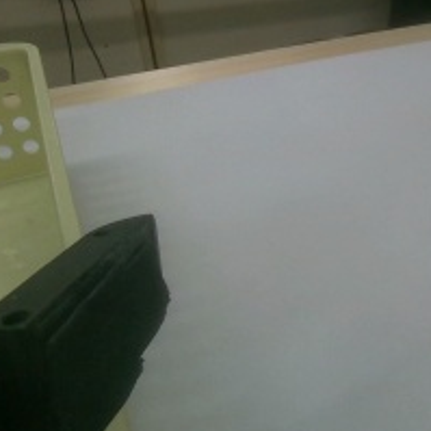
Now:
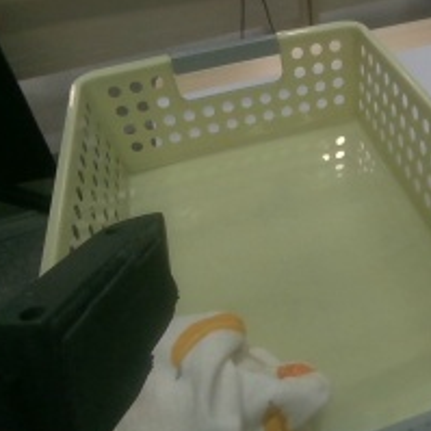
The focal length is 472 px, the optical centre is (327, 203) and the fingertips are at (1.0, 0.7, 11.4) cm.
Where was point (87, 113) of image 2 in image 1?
out of view
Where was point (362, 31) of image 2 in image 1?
[28, 53]
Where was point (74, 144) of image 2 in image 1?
out of view
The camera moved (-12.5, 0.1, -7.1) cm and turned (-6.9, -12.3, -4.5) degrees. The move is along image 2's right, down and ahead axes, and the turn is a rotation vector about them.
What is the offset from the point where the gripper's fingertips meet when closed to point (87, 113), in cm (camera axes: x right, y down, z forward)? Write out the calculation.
Same point in image 1: out of view, so can't triangulate
Depth ≈ 30.8 cm
Right of the camera = (x − centre x) × depth ÷ focal length = (87 − 327) × 30.8 ÷ 472 = -15.7 cm
Down from the camera = (y − centre y) × depth ÷ focal length = (113 − 203) × 30.8 ÷ 472 = -5.9 cm
From the fingertips = (right, down, depth) − fingertips = (-15.7, -5.9, 30.8) − (1.0, 0.7, 11.4) = (-16.7, -6.6, 19.4) cm
Between the fingers? no
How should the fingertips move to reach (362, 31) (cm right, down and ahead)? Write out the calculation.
Same point in image 1: (28, 53)
Lens distortion: small
Corrected for the turn = (28, 53) rotated by (6.9, 12.3, 4.5) degrees = (158, -12)
Parallax in x = 158 − 362 = -204 px
Pixels from centre = 158 − 327 = -169 px
Depth = (focal length × move right − pixels from centre × move ahead) ÷ parallax = (472 × (-12.5) − (-169) × (-7.1)) ÷ (-204) = (-5900 − 1199.9) ÷ (-204) = -7099.9 ÷ (-204) = 34.8 cm
Right of the camera = (x − centre x) × depth ÷ focal length = (362 − 327) × 34.8 ÷ 472 = 2.6 cm
Down from the camera = (y − centre y) × depth ÷ focal length = (31 − 203) × 34.8 ÷ 472 = -12.7 cm
From the fingertips = (right, down, depth) − fingertips = (2.6, -12.7, 34.8) − (1.0, 0.7, 11.4) = (1.6, -13.4, 23.4) cm
Between the fingers? no
